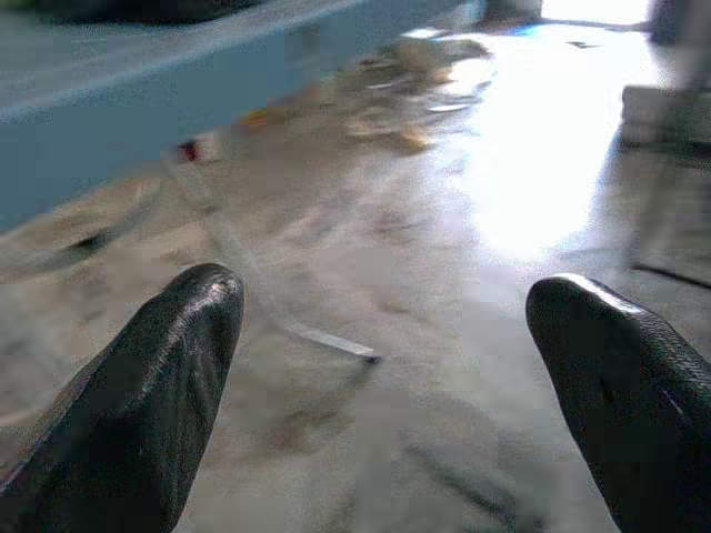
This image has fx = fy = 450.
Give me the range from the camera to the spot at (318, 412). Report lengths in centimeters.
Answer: Roughly 87.1 centimeters.
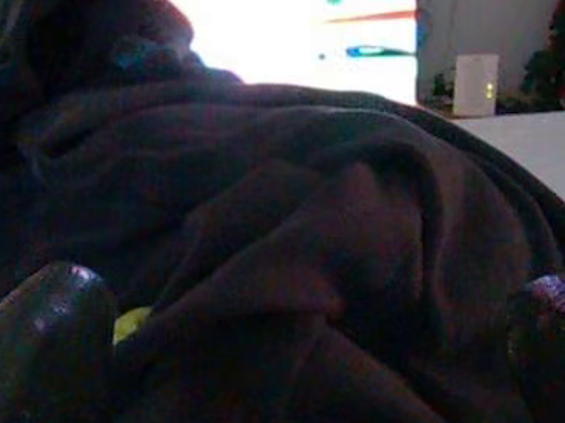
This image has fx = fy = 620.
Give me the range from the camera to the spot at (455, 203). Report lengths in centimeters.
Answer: Roughly 14.6 centimeters.
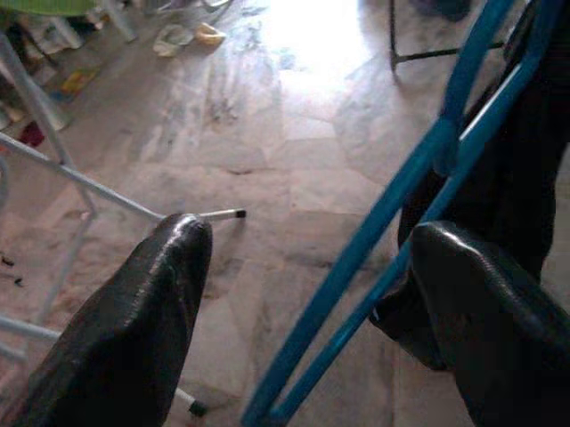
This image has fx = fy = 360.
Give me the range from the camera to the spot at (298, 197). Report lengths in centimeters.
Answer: Roughly 99.4 centimeters.
